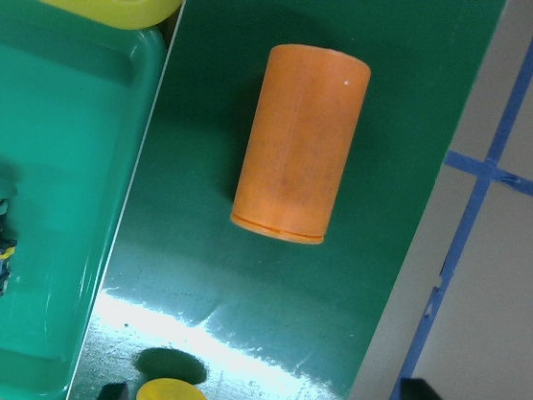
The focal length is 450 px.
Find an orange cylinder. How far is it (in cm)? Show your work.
Pixel: (314, 86)
Edge pixels: (276, 237), (323, 49)
Span in pixels = sqrt((323 - 276)**2 + (237 - 49)**2) = 194 px
True span ~ 7.8 cm
Distance = focal length * true span / span in pixels = 450 * 7.8 / 194 = 18.1 cm
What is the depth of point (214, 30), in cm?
21.0
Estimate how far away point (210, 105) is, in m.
0.22
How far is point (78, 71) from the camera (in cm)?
27.3
